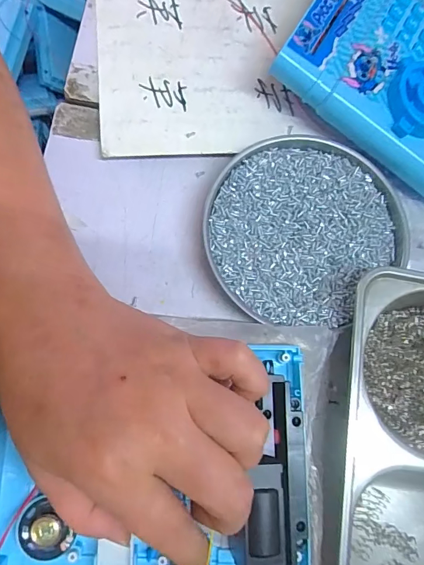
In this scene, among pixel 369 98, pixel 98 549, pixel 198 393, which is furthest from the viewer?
pixel 369 98

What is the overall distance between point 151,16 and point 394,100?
196mm

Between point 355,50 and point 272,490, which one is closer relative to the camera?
point 272,490

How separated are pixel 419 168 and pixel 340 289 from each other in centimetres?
10.5

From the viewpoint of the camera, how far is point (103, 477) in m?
0.153

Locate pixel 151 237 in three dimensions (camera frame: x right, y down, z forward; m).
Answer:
(-0.042, -0.032, 0.283)

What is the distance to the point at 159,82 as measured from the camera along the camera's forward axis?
297mm

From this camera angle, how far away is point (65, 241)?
0.205 metres

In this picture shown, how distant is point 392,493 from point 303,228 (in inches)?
7.03

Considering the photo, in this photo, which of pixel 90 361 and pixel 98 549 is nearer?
pixel 90 361

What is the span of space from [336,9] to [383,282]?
190 millimetres

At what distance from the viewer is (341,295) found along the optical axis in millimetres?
267

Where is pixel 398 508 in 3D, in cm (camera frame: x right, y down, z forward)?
(11.7, 14.1, 25.2)

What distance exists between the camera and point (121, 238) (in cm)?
28.0

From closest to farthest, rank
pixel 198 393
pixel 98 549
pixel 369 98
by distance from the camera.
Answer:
1. pixel 198 393
2. pixel 98 549
3. pixel 369 98

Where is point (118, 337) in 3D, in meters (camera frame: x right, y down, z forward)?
(-0.042, 0.025, 0.182)

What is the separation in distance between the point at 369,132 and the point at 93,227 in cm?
20.1

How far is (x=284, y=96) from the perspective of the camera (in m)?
0.310

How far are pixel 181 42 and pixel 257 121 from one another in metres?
0.085

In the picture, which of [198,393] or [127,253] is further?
[127,253]

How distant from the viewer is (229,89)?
305mm

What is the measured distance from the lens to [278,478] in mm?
190

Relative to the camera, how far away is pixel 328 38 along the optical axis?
27.1 cm
